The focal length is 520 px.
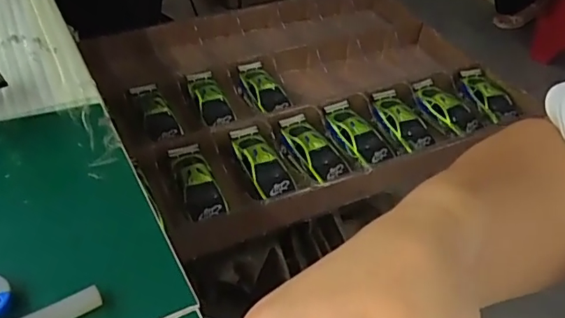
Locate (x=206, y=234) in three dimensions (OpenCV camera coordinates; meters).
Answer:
(-0.086, 0.086, 0.584)

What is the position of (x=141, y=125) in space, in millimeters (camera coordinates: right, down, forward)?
(-186, -44, 683)

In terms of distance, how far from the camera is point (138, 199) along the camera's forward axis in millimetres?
331

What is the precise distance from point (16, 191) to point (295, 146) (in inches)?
16.09

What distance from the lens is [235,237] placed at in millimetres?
598

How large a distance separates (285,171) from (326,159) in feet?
0.21

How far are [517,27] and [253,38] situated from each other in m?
1.49

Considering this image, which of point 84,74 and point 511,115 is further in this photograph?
point 511,115

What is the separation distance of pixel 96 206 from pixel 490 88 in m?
0.66

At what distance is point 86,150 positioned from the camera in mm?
358

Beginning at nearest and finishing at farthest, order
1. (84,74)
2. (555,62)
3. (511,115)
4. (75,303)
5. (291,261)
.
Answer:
(75,303), (84,74), (511,115), (291,261), (555,62)

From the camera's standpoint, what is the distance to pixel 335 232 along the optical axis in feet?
2.83

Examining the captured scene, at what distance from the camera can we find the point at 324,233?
2.826 feet

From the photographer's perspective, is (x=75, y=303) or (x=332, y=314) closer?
(x=332, y=314)

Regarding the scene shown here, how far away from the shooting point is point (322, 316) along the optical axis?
6.17 inches

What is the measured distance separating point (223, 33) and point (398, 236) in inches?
31.07

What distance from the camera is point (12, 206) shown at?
318 mm

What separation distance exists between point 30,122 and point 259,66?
473 mm

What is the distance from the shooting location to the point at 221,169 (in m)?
0.64

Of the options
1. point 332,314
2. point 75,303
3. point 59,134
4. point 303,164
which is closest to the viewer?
point 332,314

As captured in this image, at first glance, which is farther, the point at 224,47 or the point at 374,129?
the point at 224,47

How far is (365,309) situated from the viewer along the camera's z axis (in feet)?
0.51

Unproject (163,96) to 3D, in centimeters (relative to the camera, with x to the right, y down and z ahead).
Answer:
(-17.3, -9.1, 75.1)
